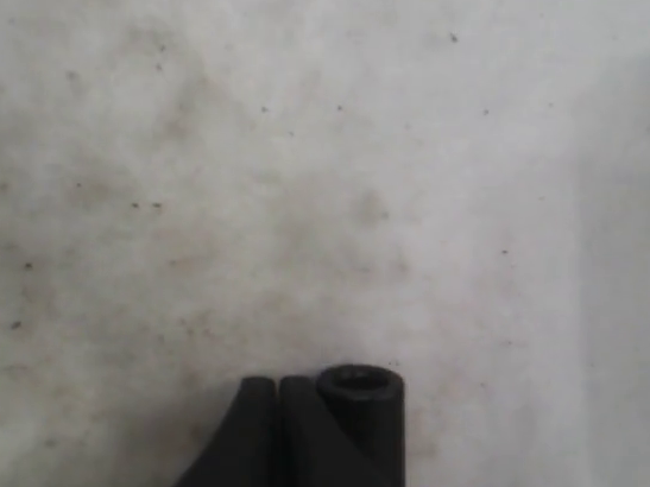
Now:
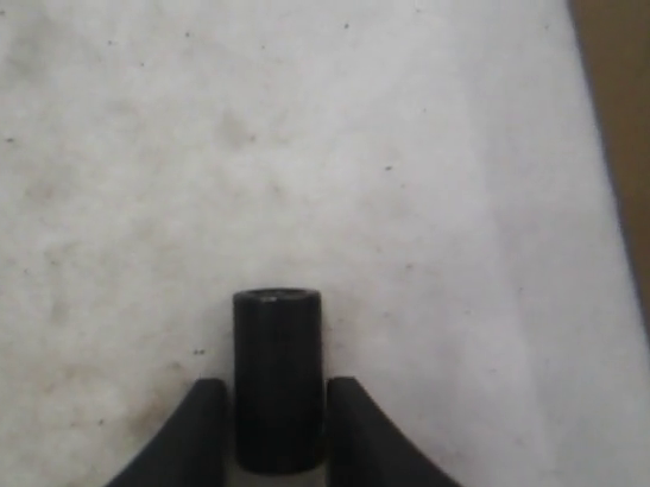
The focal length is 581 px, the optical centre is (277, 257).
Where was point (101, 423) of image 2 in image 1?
hidden
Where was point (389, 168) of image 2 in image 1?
[503, 251]
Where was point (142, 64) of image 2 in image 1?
[291, 133]
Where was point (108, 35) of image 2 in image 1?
[262, 100]
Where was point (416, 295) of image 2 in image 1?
[508, 368]
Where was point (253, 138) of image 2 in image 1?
[387, 215]
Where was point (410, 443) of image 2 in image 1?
on the gripper
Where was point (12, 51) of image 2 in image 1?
[163, 109]
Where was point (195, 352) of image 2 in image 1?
hidden
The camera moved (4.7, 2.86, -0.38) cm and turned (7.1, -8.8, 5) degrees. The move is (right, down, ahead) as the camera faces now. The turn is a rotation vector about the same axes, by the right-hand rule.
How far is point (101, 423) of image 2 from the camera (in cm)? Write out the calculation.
Match in image 1: hidden, so can't triangulate
Depth by eye ≈ 12.0 cm
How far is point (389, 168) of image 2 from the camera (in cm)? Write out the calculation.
Match in image 1: (503, 251)
Lens distortion: small
With the camera's turn undone = (503, 251) rotated by (-7.1, 8.8, -5) degrees = (616, 300)
Parallax in x = 616 - 389 = 227 px
Pixels from centre = 616 - 277 = 339 px
Depth = (focal length · move right - pixels from centre · move ahead) / parallax = (581 · 4.7 - 339 · (-0.38)) / 227 = (2730.7 - (-128.82)) / 227 = 2859.52 / 227 = 12.6 cm
